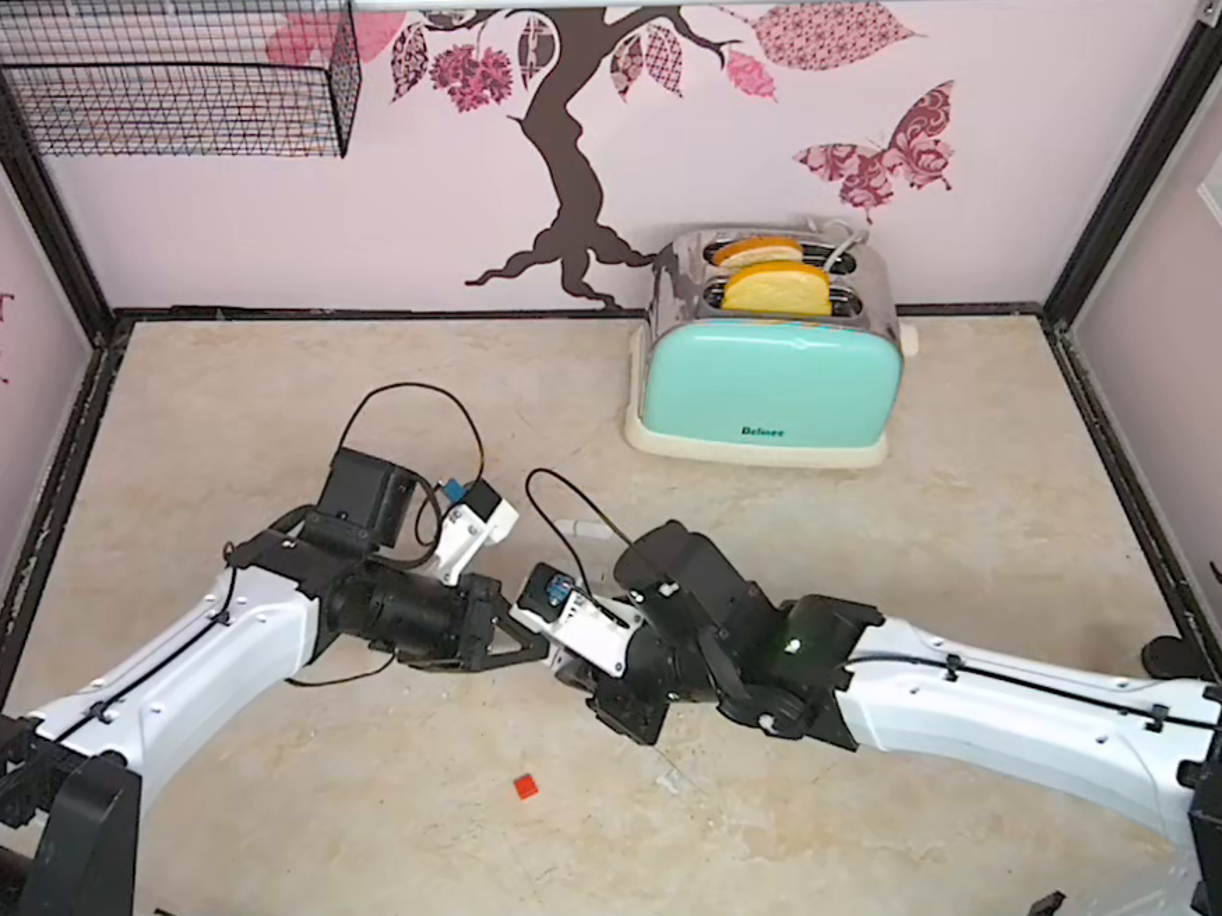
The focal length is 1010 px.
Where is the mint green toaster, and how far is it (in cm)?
(756, 352), 98.3 cm
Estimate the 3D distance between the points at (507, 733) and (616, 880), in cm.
15.3
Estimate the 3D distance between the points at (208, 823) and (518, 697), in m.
0.284
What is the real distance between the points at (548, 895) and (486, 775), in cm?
11.0
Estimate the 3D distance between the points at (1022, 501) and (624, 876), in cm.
56.8
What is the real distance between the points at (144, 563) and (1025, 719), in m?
0.826
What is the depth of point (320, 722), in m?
0.914
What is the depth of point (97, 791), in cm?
43.5
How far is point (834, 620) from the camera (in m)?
0.611
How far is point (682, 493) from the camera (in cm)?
107.1
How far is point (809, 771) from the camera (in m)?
0.882
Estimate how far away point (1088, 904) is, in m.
0.635
